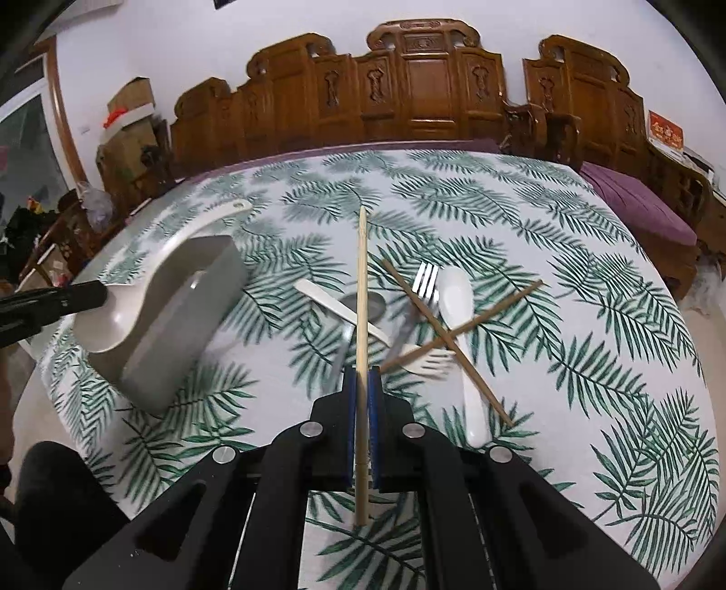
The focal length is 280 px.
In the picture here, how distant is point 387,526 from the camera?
5.00 inches

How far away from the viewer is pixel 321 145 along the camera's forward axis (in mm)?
1240

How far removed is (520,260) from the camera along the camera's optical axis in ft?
0.887

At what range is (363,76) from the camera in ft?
3.263

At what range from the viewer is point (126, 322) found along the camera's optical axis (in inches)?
5.71

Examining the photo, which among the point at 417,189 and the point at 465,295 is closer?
the point at 465,295

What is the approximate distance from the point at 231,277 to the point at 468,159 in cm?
53.3

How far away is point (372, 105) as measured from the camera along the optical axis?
1072 millimetres

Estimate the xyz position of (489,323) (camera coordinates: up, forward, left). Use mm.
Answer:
(-15, 221, -109)

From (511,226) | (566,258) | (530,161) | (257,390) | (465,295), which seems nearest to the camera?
(257,390)

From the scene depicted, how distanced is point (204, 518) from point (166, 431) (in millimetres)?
208

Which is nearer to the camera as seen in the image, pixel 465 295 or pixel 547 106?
pixel 465 295

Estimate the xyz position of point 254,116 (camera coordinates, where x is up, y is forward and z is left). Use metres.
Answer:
(1.073, 1.234, 0.604)

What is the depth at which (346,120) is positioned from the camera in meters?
1.144

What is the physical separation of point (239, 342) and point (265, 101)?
1542 millimetres

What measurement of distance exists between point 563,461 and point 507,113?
1.194m

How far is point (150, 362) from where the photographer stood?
18.5 cm

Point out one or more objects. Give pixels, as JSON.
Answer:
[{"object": "pale chopstick", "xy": [361, 281]}]
